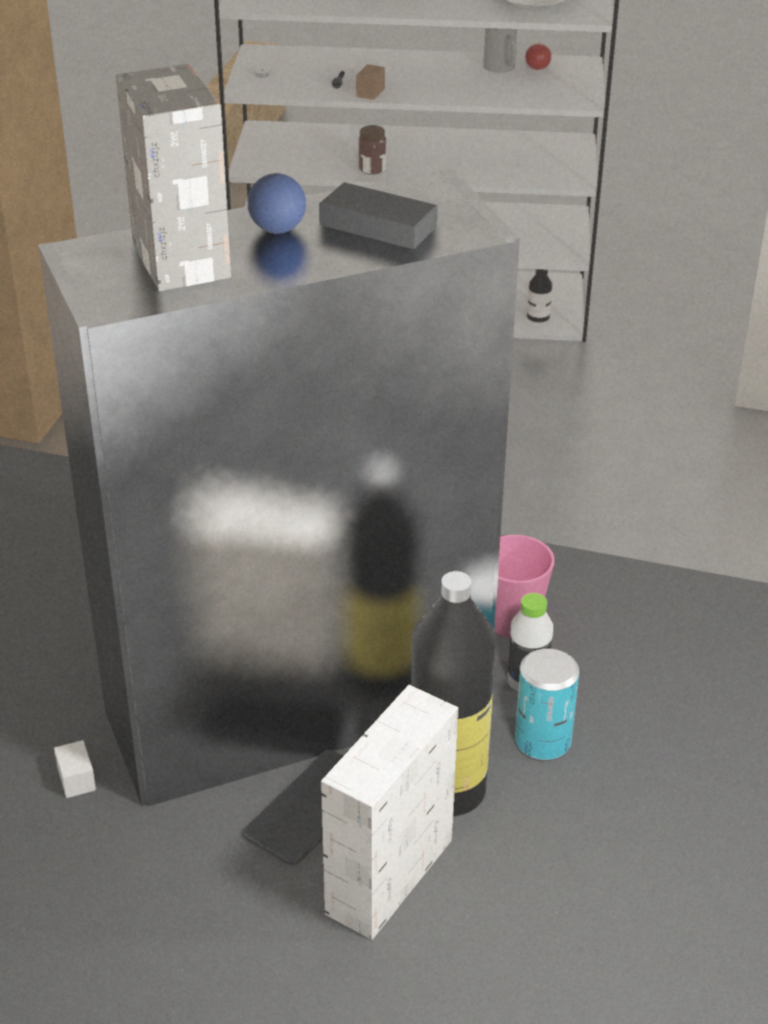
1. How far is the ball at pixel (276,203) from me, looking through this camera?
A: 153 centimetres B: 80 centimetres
A
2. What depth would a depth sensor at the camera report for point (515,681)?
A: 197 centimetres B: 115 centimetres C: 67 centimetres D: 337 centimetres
A
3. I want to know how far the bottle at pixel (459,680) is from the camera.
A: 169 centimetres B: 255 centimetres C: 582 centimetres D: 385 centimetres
A
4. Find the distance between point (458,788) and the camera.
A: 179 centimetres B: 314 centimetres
A
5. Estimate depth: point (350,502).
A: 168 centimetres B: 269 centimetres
A
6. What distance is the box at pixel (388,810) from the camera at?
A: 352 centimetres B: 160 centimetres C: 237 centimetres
B
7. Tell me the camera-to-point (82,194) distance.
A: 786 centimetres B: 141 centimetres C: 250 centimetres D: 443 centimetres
D
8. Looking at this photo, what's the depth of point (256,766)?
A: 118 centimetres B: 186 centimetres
B
